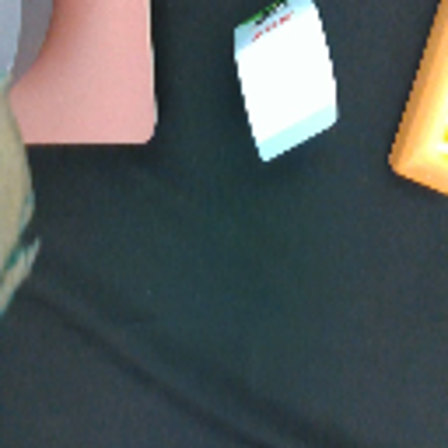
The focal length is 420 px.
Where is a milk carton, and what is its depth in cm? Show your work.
Pixel: (285, 82)
Endpoints: (241, 88), (330, 68)
Size in pixels = √((330 - 241)² + (88 - 68)²) = 91 px
Physical size ≈ 5.1 cm
Depth = focal length · physical size / size in pixels = 420 · 5.1 / 91 = 23.5 cm
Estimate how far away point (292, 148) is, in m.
0.32
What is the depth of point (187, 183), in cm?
32.4
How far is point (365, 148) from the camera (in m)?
0.32
